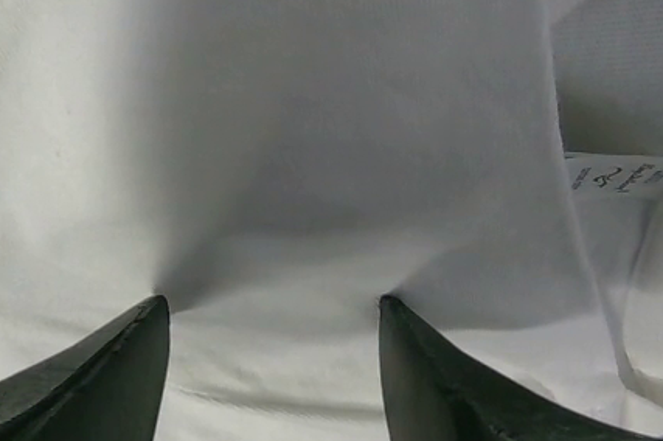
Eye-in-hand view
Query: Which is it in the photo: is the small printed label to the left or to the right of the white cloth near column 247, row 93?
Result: Right.
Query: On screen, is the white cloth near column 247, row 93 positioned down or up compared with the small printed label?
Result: Up.
